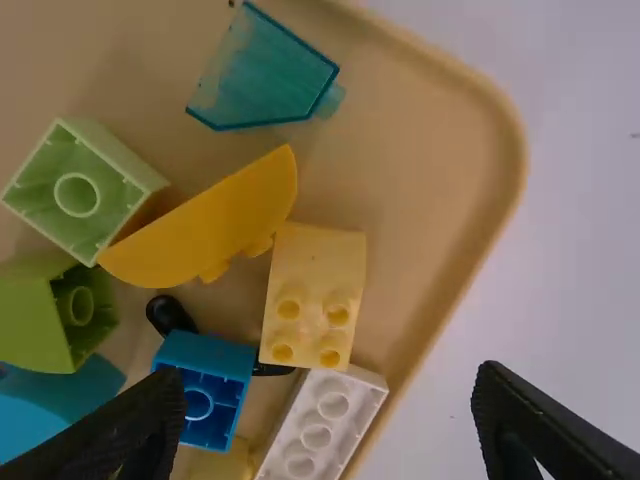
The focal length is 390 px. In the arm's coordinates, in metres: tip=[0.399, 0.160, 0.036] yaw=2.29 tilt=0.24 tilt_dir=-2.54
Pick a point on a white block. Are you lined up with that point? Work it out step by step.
White block: pixel (322, 425)
Spot straight below the gripper: (326, 317)
Error right in the image ≈ -0.002 m
Error up in the image ≈ -0.052 m
Image right, in the arm's axes = (cos(yaw), sin(yaw)) = (cos(2.29), sin(2.29)) = (-0.659, 0.752)
Image up, in the arm's axes = (-sin(yaw), cos(yaw)) = (-0.752, -0.659)
Move = error right * image right + error up * image up = -0.002 * (-0.659, 0.752) + (-0.052) * (-0.752, -0.659) = (0.040, 0.033) m
Target = tip + move = (0.399, 0.160) + (0.040, 0.033) = (0.439, 0.193) m
Length of the move = sqrt(0.040^2 + 0.033^2) = 0.052 m
Lined up (within 0.02 m)? 0.052 >= 0.02, so no
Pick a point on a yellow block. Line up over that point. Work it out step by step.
Yellow block: pixel (315, 294)
Spot straight below the gripper: (326, 317)
Error right in the image ≈ -0.003 m
Error up in the image ≈ 0.008 m
Image right, in the arm's axes = (cos(yaw), sin(yaw)) = (cos(2.29), sin(2.29)) = (-0.659, 0.752)
Image up, in the arm's axes = (-sin(yaw), cos(yaw)) = (-0.752, -0.659)
Move = error right * image right + error up * image up = -0.003 * (-0.659, 0.752) + 0.008 * (-0.752, -0.659) = (-0.004, -0.008) m
Target = tip + move = (0.399, 0.160) + (-0.004, -0.008) = (0.395, 0.152) m
Length of the move = sqrt((-0.004)^2 + (-0.008)^2) = 0.009 m
Already lined up (within 0.02 m)? 0.009 < 0.02, so yes
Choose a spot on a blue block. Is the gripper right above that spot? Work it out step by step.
Blue block: pixel (205, 388)
Spot straight below the gripper: (326, 317)
Error right in the image ≈ -0.041 m
Error up in the image ≈ -0.021 m
Image right, in the arm's axes = (cos(yaw), sin(yaw)) = (cos(2.29), sin(2.29)) = (-0.659, 0.752)
Image up, in the arm's axes = (-sin(yaw), cos(yaw)) = (-0.752, -0.659)
Move = error right * image right + error up * image up = -0.041 * (-0.659, 0.752) + (-0.021) * (-0.752, -0.659) = (0.043, -0.017) m
Target = tip + move = (0.399, 0.160) + (0.043, -0.017) = (0.442, 0.143) m
Length of the move = sqrt(0.043^2 + (-0.017)^2) = 0.046 m
Lined up (within 0.02 m)? 0.046 >= 0.02, so no
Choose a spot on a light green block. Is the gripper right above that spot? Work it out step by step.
Light green block: pixel (81, 191)
Spot straight below the gripper: (326, 317)
Error right in the image ≈ -0.074 m
Error up in the image ≈ 0.045 m
Image right, in the arm's axes = (cos(yaw), sin(yaw)) = (cos(2.29), sin(2.29)) = (-0.659, 0.752)
Image up, in the arm's axes = (-sin(yaw), cos(yaw)) = (-0.752, -0.659)
Move = error right * image right + error up * image up = -0.074 * (-0.659, 0.752) + 0.045 * (-0.752, -0.659) = (0.015, -0.085) m
Target = tip + move = (0.399, 0.160) + (0.015, -0.085) = (0.414, 0.075) m
Length of the move = sqrt(0.015^2 + (-0.085)^2) = 0.086 m
Lined up (within 0.02 m)? 0.086 >= 0.02, so no
